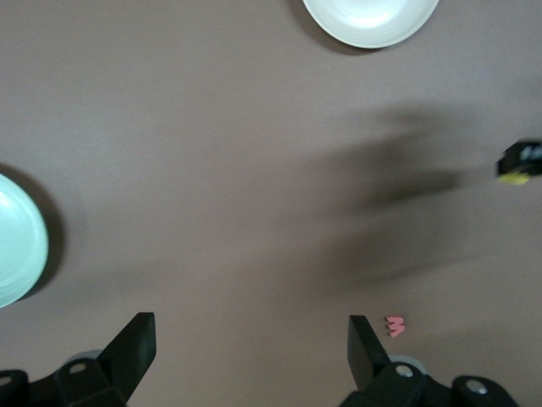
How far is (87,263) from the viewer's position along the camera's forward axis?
0.46m

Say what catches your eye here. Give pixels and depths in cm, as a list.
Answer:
- cream plate (372,16): 43.6 cm

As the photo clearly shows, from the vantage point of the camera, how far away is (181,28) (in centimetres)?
42.3

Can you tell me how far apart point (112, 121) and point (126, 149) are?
0.131ft

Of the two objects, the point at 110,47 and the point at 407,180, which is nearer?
the point at 110,47

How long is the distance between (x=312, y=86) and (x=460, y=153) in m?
0.25

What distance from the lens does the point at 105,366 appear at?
0.369 ft

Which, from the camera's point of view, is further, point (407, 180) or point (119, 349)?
point (407, 180)

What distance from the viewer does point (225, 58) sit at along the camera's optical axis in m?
0.43

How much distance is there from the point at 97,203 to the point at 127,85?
0.16 meters

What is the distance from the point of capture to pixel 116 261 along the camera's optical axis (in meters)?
0.46

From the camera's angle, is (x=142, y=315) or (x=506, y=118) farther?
(x=506, y=118)

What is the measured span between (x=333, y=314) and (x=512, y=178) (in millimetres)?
305

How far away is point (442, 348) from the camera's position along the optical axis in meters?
0.54

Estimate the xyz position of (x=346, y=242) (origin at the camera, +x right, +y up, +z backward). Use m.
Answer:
(0.110, -0.054, -0.495)

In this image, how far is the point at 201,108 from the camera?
17.39 inches

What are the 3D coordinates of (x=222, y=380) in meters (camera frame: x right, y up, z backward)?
(-0.080, -0.271, -0.511)

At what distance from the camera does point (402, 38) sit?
1.435 ft
